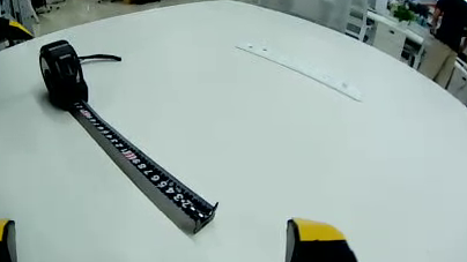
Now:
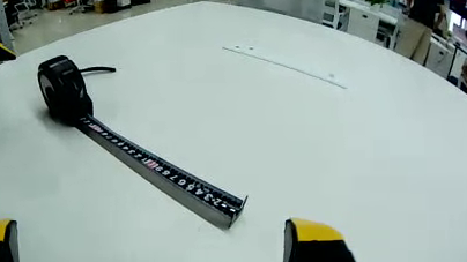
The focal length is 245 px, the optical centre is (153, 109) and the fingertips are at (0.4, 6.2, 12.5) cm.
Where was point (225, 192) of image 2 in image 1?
[197, 194]
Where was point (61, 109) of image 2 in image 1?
[57, 92]
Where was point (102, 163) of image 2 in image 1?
[87, 149]
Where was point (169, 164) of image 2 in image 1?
[147, 157]
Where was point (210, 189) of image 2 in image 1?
[182, 190]
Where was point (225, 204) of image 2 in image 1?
[194, 208]
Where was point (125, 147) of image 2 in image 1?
[109, 135]
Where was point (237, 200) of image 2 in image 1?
[207, 205]
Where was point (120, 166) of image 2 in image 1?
[102, 154]
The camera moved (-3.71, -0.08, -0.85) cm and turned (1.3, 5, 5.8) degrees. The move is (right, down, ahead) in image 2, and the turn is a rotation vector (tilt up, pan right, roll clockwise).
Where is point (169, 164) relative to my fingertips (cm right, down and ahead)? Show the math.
Match in image 1: (147, 157)
Lens distortion: small
With the camera's turn undone = (147, 157) rotated by (-1.3, -5, -5.8) degrees = (131, 165)
Parallax in x = 131 − 169 = -38 px
Pixels from centre = 131 − 153 = -22 px
Depth = (focal length × move right − pixels from centre × move ahead) / parallax = (245 × (-3.71) − (-22) × (-0.85)) / (-38) = (-908.95 − 18.7) / (-38) = -927.65 / (-38) = 24.4 cm
Right of the camera = (x − centre x) × depth / focal length = (169 − 153) × 24.4 / 245 = 1.6 cm
Down from the camera = (y − centre y) × depth / focal length = (164 − 109) × 24.4 / 245 = 5.5 cm
From the fingertips = (right, down, depth) − fingertips = (1.6, 5.5, 24.4) − (0.4, 6.2, 12.5) = (1.2, -0.7, 11.9) cm
Would the fingertips close on that exact spot? no
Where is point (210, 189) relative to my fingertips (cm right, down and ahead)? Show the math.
Match in image 1: (182, 190)
Lens distortion: small
With the camera's turn undone = (182, 190) rotated by (-1.3, -5, -5.8) degrees = (169, 193)
Parallax in x = 169 − 210 = -41 px
Pixels from centre = 169 − 153 = 16 px
Depth = (focal length × move right − pixels from centre × move ahead) / parallax = (245 × (-3.71) − 16 × (-0.85)) / (-41) = (-908.95 − (-13.6)) / (-41) = -895.35 / (-41) = 21.8 cm
Right of the camera ≈ 5.4 cm
Down from the camera ≈ 7.6 cm
From the fingertips = (right, down, depth) − fingertips = (5.4, 7.6, 21.8) − (0.4, 6.2, 12.5) = (5.0, 1.4, 9.3) cm
Would the fingertips close on that exact spot? no
